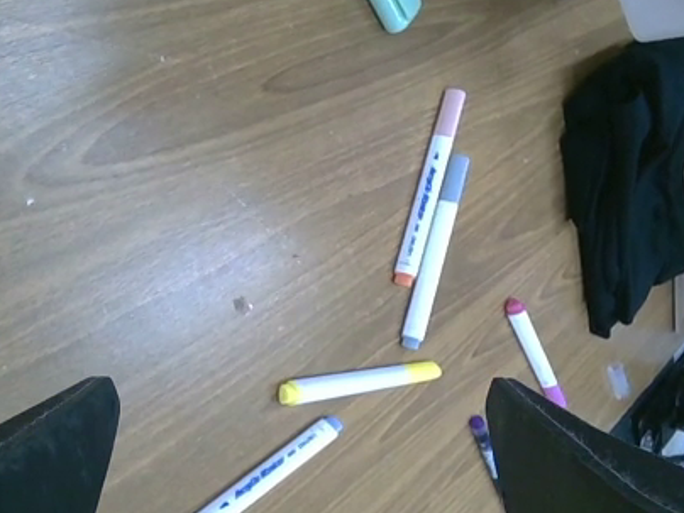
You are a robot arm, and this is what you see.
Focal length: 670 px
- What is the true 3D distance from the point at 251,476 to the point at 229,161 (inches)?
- Around 6.1in
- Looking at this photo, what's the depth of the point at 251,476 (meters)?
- Around 0.325m
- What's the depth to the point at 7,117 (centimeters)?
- Around 24.2cm
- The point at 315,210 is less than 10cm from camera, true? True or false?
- False
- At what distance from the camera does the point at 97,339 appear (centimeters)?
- Around 27.1cm
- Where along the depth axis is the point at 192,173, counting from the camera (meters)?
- Around 0.296m
